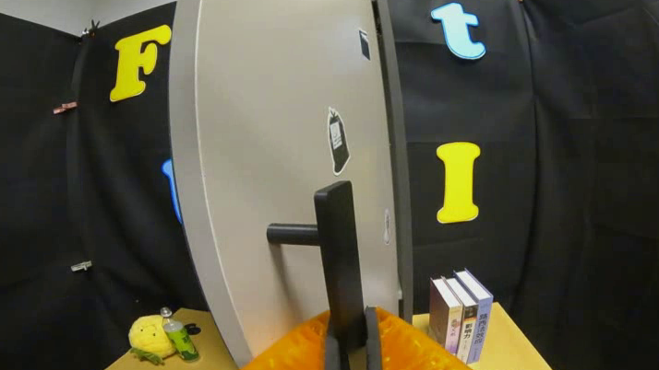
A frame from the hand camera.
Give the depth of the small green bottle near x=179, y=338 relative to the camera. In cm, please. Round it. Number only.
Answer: 59
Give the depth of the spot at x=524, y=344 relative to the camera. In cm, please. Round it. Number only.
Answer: 50
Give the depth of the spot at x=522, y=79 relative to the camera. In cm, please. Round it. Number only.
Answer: 84
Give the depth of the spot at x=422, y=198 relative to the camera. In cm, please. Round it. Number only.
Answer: 89
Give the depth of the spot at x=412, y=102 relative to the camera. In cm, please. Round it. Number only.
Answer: 86
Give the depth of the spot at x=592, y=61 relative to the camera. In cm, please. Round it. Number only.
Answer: 56
